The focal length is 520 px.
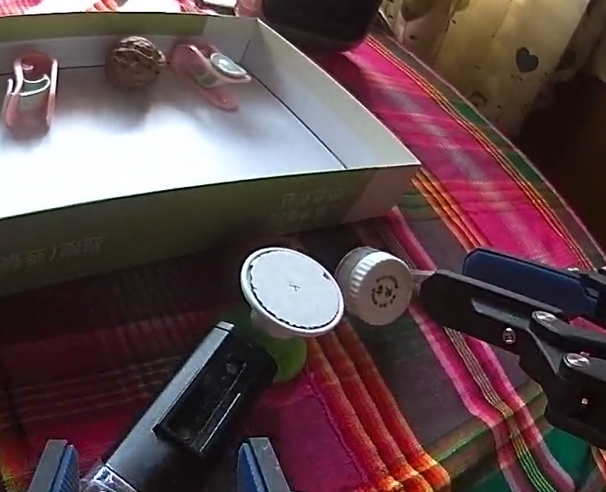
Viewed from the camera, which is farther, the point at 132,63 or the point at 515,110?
the point at 515,110

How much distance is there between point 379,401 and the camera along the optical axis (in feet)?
0.610

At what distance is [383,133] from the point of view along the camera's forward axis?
262 millimetres

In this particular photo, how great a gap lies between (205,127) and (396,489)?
7.44 inches

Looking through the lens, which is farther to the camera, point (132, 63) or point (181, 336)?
point (132, 63)

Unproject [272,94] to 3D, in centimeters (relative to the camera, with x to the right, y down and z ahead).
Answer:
(-1.5, -9.3, 31.3)

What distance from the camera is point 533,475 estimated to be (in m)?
0.196

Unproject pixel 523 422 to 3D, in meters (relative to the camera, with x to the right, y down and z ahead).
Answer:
(0.105, 0.074, 0.215)

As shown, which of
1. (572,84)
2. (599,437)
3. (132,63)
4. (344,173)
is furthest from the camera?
(572,84)

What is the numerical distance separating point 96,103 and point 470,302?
0.623 feet

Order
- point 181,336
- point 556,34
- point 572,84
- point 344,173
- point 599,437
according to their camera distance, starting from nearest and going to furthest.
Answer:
point 599,437 < point 181,336 < point 344,173 < point 556,34 < point 572,84

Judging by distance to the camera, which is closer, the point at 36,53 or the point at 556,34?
the point at 36,53

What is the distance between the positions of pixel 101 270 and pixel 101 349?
0.029 m

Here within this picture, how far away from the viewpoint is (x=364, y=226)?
25.7 centimetres

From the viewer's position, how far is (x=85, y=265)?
0.514 ft

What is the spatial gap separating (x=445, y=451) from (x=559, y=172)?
40.16 inches

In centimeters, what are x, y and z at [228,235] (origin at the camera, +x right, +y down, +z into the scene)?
(-2.8, -0.4, 19.4)

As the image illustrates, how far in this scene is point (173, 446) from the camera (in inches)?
4.80

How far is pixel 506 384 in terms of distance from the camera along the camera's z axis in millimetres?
227

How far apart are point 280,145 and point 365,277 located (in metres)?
0.110

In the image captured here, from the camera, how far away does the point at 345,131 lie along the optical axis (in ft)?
0.919

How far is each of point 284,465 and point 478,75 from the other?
970mm

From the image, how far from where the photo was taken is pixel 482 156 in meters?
0.408
